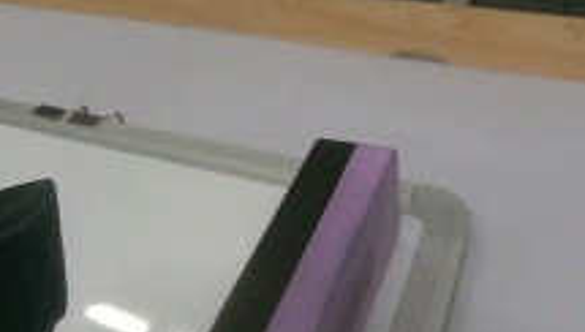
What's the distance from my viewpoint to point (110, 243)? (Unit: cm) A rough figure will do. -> 25 cm
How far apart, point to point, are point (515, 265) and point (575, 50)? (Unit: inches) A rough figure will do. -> 7 in
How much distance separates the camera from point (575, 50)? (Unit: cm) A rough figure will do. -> 35 cm
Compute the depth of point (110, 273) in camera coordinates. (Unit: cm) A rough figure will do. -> 24 cm
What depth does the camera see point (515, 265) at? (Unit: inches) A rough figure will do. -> 9 in
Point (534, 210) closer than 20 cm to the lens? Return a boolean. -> false
